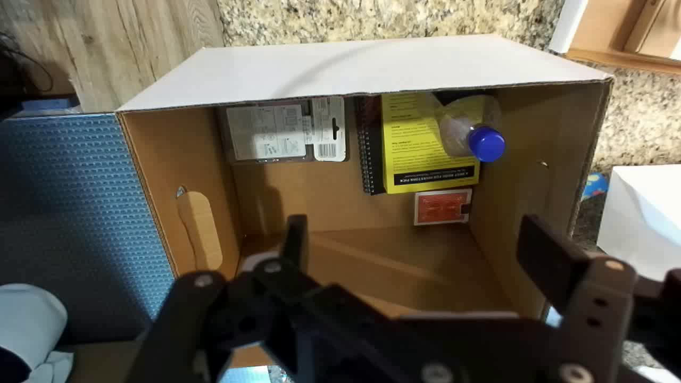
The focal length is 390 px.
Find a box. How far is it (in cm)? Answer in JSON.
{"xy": [438, 266], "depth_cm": 57.6}
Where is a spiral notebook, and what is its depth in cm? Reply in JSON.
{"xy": [370, 126], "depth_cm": 56.1}
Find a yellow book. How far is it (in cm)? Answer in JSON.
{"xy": [419, 168], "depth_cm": 57.9}
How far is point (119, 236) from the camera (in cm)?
148.9
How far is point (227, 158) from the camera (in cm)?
56.0
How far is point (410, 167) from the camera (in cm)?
57.8
